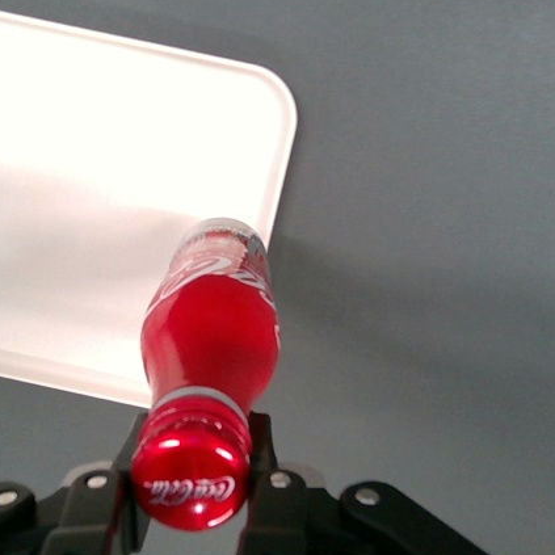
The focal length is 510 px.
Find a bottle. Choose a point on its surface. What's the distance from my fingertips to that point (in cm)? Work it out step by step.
Where the fingertips would meet: at (196, 441), depth ~ 15.5 cm
Bottle: at (209, 333), depth ~ 16.4 cm
Ahead = object depth - fingertip depth = 16.4 - 15.5 = 0.9 cm
Right of the fingertips ~ 0.4 cm
Down from the fingertips ~ -3.2 cm
Distance = sqrt(ahead**2 + right**2 + down**2) = sqrt(0.9**2 + 0.4**2 + (-3.2)**2) = 3.3 cm
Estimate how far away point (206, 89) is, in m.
0.34
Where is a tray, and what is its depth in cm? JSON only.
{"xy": [9, 172], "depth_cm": 36.4}
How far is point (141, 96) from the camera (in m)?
0.34
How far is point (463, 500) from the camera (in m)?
0.43
